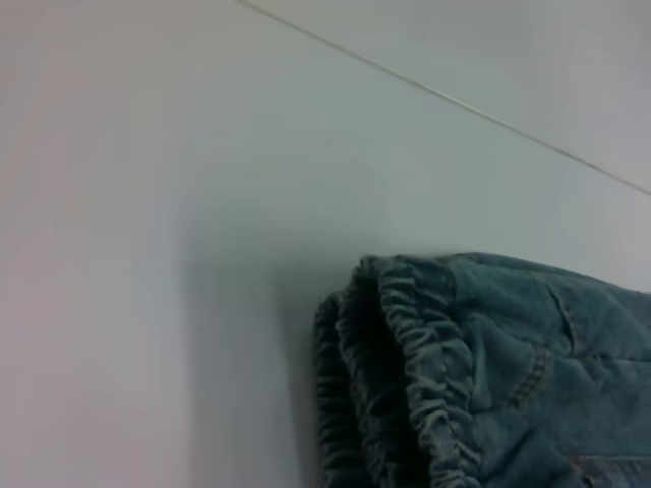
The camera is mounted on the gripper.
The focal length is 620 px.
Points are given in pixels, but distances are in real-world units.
Question: Say how far the spot at (x=387, y=65) is from the spot at (x=310, y=204).
Answer: Somewhere around 15.0 centimetres.

Question: Does the spot at (x=517, y=256) or the spot at (x=85, y=83) sit farther from the camera?
Answer: The spot at (x=517, y=256) is the more distant one.

Question: the depth at the spot at (x=283, y=408)?
Answer: Roughly 22.9 centimetres from the viewpoint.

